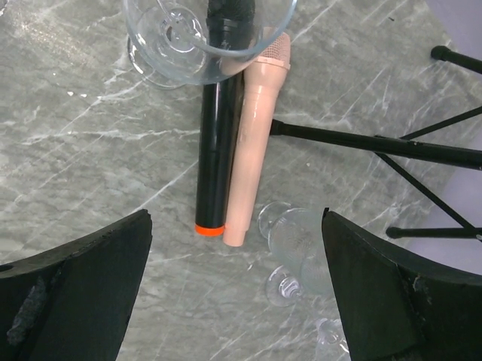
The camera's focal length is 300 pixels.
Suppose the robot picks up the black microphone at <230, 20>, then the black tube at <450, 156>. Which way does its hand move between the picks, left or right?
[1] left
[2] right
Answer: [2]
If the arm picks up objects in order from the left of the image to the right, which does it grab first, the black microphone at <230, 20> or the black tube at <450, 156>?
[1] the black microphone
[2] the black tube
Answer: [1]
